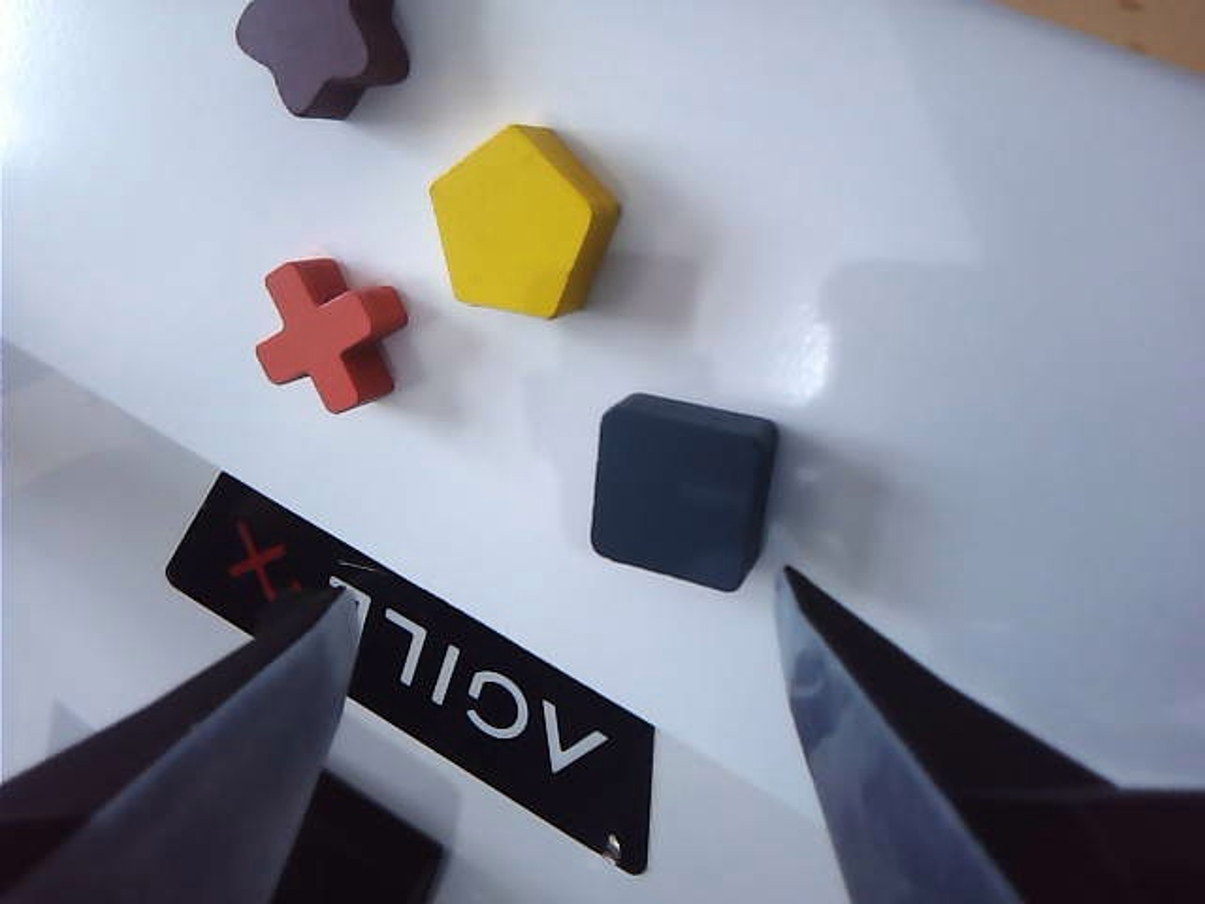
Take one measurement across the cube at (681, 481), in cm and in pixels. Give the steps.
Physical size ≈ 3.4 cm
Endpoints: (665, 575), (696, 403)
Apparent size = sqrt((696 - 665)^2 + (575 - 403)^2) = 175 px
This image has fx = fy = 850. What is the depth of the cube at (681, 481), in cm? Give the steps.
Depth = focal length * physical size / apparent size = 850 * 3.4 / 175 = 16.5 cm
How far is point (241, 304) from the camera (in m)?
0.206
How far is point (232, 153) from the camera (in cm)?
19.4
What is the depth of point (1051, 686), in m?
0.159
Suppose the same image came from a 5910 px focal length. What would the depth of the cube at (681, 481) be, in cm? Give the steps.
Depth = focal length * physical size / apparent size = 5910 * 3.4 / 175 = 114.8 cm
